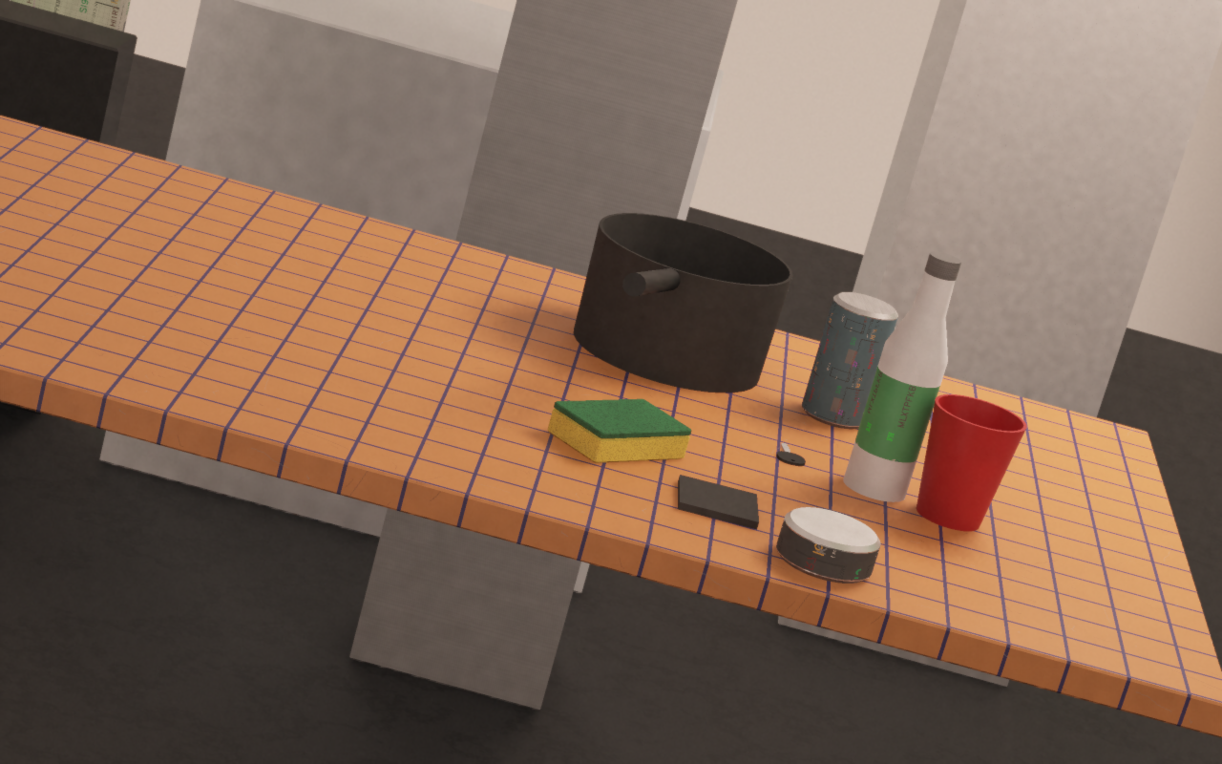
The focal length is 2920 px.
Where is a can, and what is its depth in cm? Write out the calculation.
Position in the image: (848, 359)
Edges: (826, 424), (869, 296)
Span in pixels = sqrt((869 - 826)^2 + (424 - 296)^2) = 135 px
Actual span ≈ 13.2 cm
Distance = focal length * actual span / span in pixels = 2920 * 13.2 / 135 = 285.5 cm
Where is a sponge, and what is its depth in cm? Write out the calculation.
Position in the image: (619, 430)
Edges: (550, 432), (690, 428)
Span in pixels = sqrt((690 - 550)^2 + (432 - 428)^2) = 140 px
Actual span ≈ 12.9 cm
Distance = focal length * actual span / span in pixels = 2920 * 12.9 / 140 = 269.1 cm
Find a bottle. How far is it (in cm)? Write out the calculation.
Position in the image: (904, 390)
Edges: (870, 497), (947, 254)
Span in pixels = sqrt((947 - 870)^2 + (497 - 254)^2) = 255 px
Actual span ≈ 23.7 cm
Distance = focal length * actual span / span in pixels = 2920 * 23.7 / 255 = 271.4 cm
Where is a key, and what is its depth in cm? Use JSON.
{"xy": [790, 456], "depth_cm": 273.2}
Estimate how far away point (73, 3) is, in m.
5.755
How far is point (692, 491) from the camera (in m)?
2.560
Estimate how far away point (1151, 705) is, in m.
2.432
